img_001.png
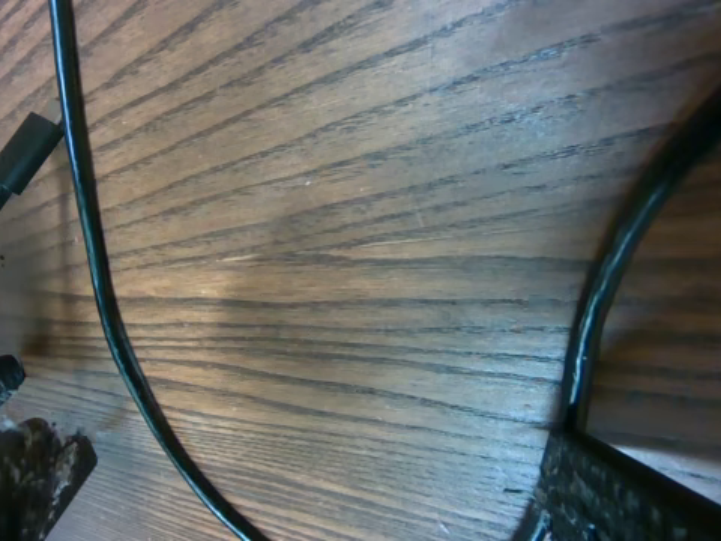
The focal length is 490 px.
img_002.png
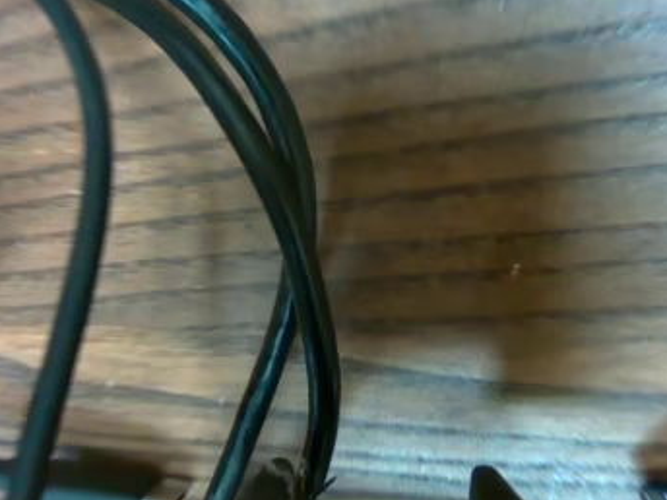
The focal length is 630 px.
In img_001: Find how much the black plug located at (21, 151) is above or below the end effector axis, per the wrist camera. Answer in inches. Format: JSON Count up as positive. {"up_in": 1.8}
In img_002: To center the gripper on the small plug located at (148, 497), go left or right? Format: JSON {"answer": "left"}
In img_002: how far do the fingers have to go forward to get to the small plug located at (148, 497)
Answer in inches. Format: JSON {"answer_in": 1.0}
